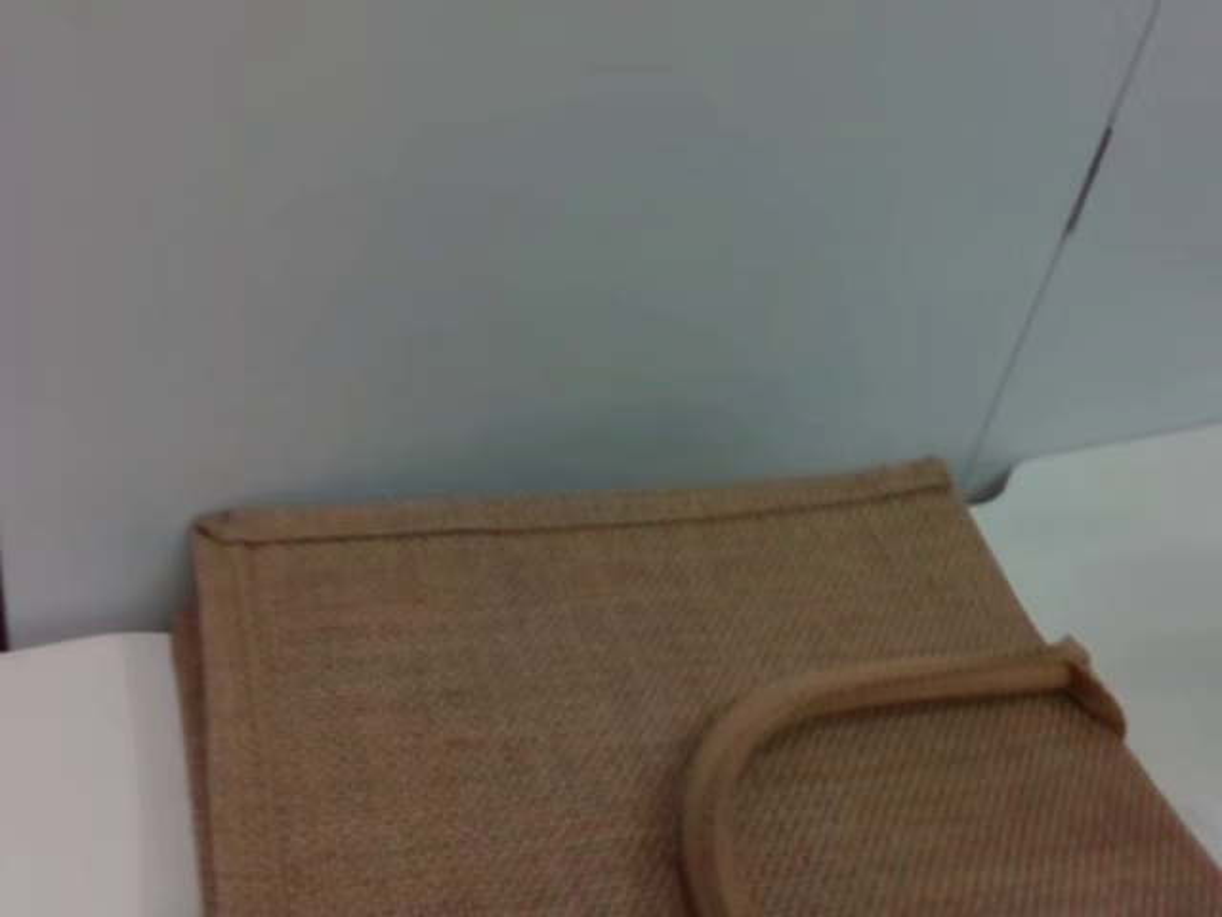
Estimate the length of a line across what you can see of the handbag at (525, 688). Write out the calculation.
Actual size ≈ 26.4 cm
Endpoints: (182, 688), (1106, 688)
Size in pixels = 1106 - 182 = 924 px
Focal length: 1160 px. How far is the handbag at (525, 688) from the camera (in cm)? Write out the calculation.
Distance from the camera = focal length · actual size / size in pixels = 1160 · 26.4 / 924 = 33.1 cm
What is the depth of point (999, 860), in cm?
30.4
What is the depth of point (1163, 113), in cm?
45.9
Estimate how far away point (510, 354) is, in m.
0.367
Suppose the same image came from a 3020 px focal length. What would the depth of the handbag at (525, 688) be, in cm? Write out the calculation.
Distance from the camera = focal length · actual size / size in pixels = 3020 · 26.4 / 924 = 86.3 cm
